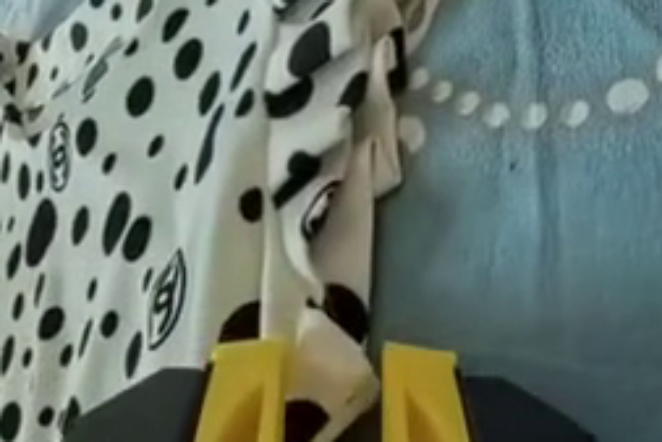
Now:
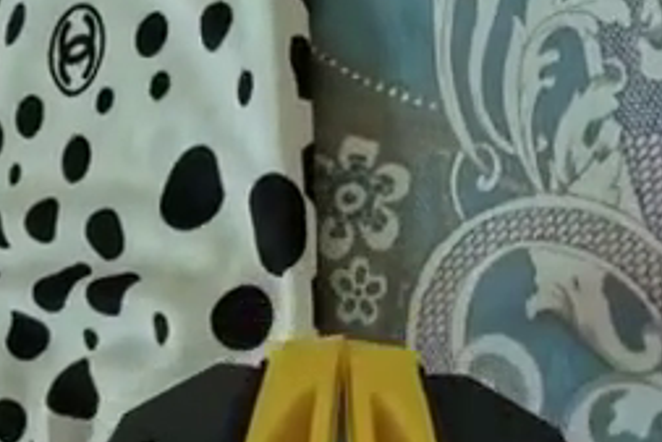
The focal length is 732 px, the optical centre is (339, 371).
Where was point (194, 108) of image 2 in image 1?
out of view
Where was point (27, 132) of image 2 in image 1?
out of view
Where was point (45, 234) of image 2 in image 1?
out of view
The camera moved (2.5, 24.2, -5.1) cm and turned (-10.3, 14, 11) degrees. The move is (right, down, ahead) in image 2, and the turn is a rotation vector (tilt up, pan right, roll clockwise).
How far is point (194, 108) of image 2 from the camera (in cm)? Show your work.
In image 1: out of view, so can't triangulate
Depth ≈ 26.0 cm
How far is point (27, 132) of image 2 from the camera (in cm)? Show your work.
In image 1: out of view, so can't triangulate
Depth ≈ 30.8 cm
